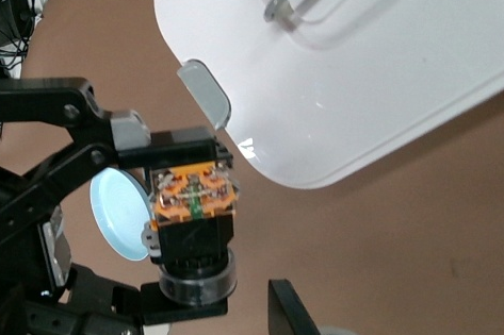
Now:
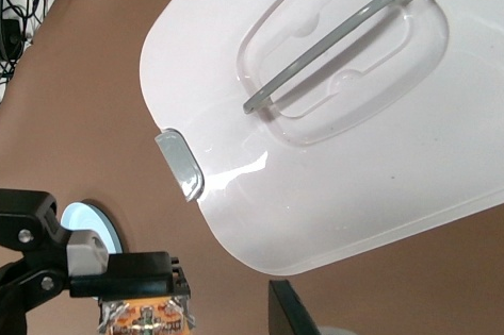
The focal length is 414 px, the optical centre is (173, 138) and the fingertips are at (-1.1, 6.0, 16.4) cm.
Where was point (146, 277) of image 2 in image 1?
[190, 144]
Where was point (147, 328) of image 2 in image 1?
[195, 195]
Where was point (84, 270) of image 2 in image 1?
[130, 143]
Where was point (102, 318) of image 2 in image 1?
[151, 189]
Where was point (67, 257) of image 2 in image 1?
[112, 132]
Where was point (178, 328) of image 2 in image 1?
[224, 192]
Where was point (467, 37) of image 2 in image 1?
out of view
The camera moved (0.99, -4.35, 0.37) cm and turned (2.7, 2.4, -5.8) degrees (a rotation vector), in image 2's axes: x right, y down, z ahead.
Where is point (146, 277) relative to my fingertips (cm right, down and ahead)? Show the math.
In image 1: (190, 144)
Lens distortion: small
With the camera's turn undone = (190, 144) rotated by (-2.7, -2.4, 5.8) degrees = (171, 164)
Parallax in y = 164 - 277 = -113 px
Pixels from centre = 164 - 138 = 26 px
Depth = (focal length * move down - pixels from centre * move ahead) / parallax = (414 * (-4.35) - 26 * 0.37) / (-113) = (-1800.9 - 9.62) / (-113) = -1810.52 / (-113) = 16.0 cm
Right of the camera = (x - centre x) * depth / focal length = (146 - 173) * 16.0 / 414 = -1.0 cm
Down from the camera = (y - centre y) * depth / focal length = (277 - 138) * 16.0 / 414 = 5.4 cm
From the fingertips = (right, down, depth) - fingertips = (-1.0, 5.4, 16.0) - (-1.1, 6.0, 16.4) = (0.1, -0.6, -0.4) cm
If I closed now, would that point be between the fingertips? yes
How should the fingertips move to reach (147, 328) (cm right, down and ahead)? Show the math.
In image 1: (195, 195)
Lens distortion: small
With the camera's turn undone = (195, 195) rotated by (-2.7, -2.4, 5.8) degrees = (171, 216)
Parallax in y = 216 - 328 = -112 px
Pixels from centre = 216 - 138 = 78 px
Depth = (focal length * move down - pixels from centre * move ahead) / parallax = (414 * (-4.35) - 78 * 0.37) / (-112) = (-1800.9 - 28.86) / (-112) = -1829.76 / (-112) = 16.3 cm
Right of the camera = (x - centre x) * depth / focal length = (147 - 173) * 16.3 / 414 = -1.0 cm
Down from the camera = (y - centre y) * depth / focal length = (328 - 138) * 16.3 / 414 = 7.5 cm
From the fingertips = (right, down, depth) - fingertips = (-1.0, 7.5, 16.3) - (-1.1, 6.0, 16.4) = (0.1, 1.5, -0.1) cm
If I closed now, would that point be between the fingertips? maybe
